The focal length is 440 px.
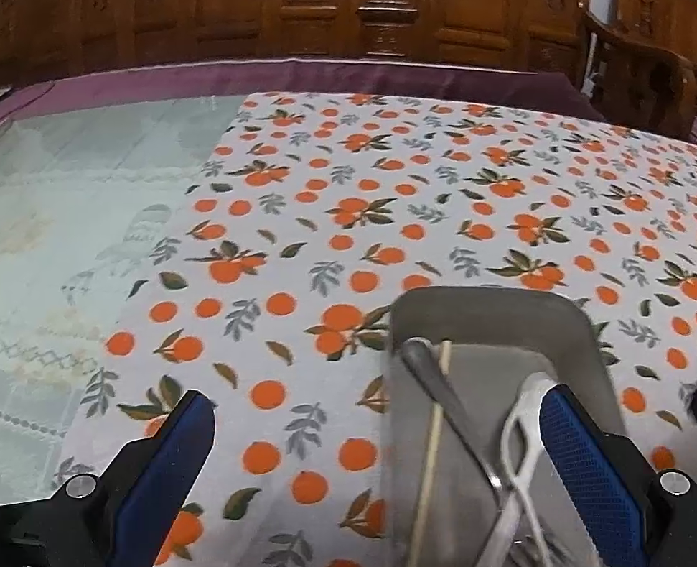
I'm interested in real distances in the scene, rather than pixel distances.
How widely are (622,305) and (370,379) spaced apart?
220 mm

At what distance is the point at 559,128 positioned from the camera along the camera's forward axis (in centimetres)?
56.5

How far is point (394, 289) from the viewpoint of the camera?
1.067 ft

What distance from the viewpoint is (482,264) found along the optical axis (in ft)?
1.141

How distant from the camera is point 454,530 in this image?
19.9 centimetres

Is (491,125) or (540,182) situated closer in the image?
(540,182)

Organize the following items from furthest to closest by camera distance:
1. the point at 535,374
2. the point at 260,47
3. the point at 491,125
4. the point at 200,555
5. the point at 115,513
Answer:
the point at 260,47 → the point at 491,125 → the point at 535,374 → the point at 200,555 → the point at 115,513

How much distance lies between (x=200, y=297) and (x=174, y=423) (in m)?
0.233

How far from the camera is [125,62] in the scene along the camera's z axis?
115.8 cm

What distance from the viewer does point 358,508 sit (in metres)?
0.211

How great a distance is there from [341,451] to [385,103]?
496 mm

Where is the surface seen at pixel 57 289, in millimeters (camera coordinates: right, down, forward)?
(-257, 7, 327)

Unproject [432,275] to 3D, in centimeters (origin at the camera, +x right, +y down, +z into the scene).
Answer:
(6.5, -0.6, 33.7)

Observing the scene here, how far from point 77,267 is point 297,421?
255mm

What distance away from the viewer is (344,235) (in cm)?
37.1

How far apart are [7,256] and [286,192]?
31.0 centimetres

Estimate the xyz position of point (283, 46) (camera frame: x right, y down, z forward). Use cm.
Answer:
(-19.4, -67.2, 112.2)

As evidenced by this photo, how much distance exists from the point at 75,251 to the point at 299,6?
3.388 ft

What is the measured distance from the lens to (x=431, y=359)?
0.274 metres

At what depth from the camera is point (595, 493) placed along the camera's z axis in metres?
0.077

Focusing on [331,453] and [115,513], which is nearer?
[115,513]

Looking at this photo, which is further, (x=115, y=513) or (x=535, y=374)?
(x=535, y=374)

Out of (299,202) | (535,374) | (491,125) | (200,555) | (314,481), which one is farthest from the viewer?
(491,125)
